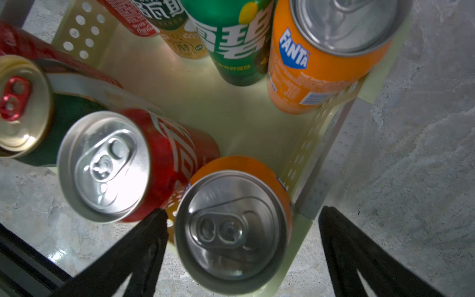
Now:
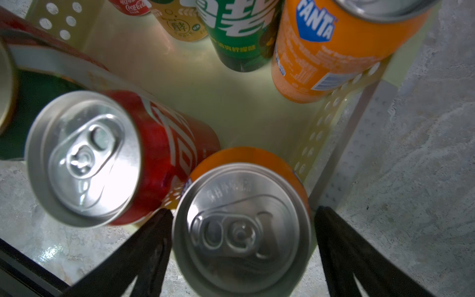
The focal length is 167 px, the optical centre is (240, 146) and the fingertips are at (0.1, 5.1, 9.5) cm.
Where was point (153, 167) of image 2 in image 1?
[159, 173]
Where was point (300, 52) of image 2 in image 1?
[285, 74]
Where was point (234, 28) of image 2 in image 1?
[231, 52]
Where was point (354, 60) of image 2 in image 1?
[328, 83]
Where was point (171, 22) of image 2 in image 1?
[177, 43]
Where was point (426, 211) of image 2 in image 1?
[415, 216]
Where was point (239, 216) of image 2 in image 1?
[229, 214]
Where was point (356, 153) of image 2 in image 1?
[335, 162]
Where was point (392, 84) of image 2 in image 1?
[367, 101]
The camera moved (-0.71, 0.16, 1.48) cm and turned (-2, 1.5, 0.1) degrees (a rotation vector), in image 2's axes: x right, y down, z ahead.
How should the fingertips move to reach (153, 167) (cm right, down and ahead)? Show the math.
Same point in image 1: (159, 173)
Lens distortion: small
Corrected for the turn = (159, 173) rotated by (2, -1.5, -0.1) degrees = (154, 168)
Parallax in x = 154 - 153 = 1 px, too small to triangulate
Depth by eye: about 8.0 cm
Right of the camera = (x - centre x) * depth / focal length = (153 - 240) * 8.0 / 167 = -4.2 cm
Down from the camera = (y - centre y) * depth / focal length = (167 - 146) * 8.0 / 167 = 1.0 cm
Offset = (right, down, depth) - fingertips = (-4.2, 1.0, 8.0) - (0.1, 5.1, 9.5) = (-4.3, -4.1, -1.5) cm
Between the fingers? no
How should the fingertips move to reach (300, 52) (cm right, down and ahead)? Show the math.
Same point in image 1: (285, 74)
Lens distortion: small
Corrected for the turn = (285, 74) rotated by (2, -1.5, -0.1) degrees = (281, 67)
Parallax in x = 281 - 300 = -19 px
Pixels from centre = 281 - 240 = 41 px
Depth = (focal length * move right - pixels from centre * move ahead) / parallax = (167 * (-0.71) - 41 * 1.48) / (-19) = (-118.57 - 60.68) / (-19) = -179.25 / (-19) = 9.4 cm
Right of the camera: about 3.4 cm
Down from the camera: about -5.0 cm
Offset = (right, down, depth) - fingertips = (3.4, -5.0, 9.4) - (0.1, 5.1, 9.5) = (3.3, -10.1, -0.1) cm
Between the fingers? no
